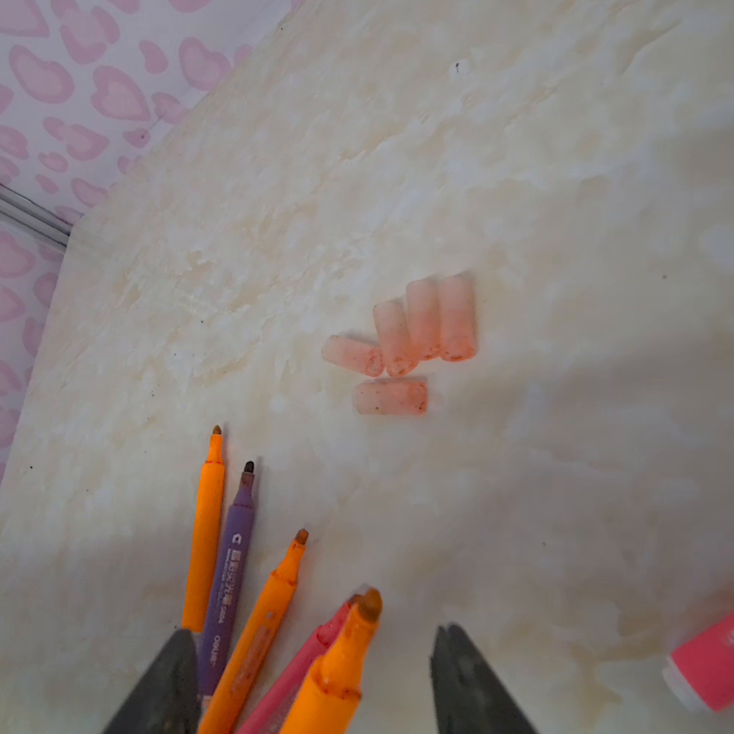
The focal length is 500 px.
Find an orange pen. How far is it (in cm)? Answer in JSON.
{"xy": [323, 710], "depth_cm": 12.5}
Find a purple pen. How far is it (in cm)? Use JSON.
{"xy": [235, 539], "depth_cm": 28.6}
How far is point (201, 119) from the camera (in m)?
0.555
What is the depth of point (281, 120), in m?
0.428
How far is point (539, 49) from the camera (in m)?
0.261
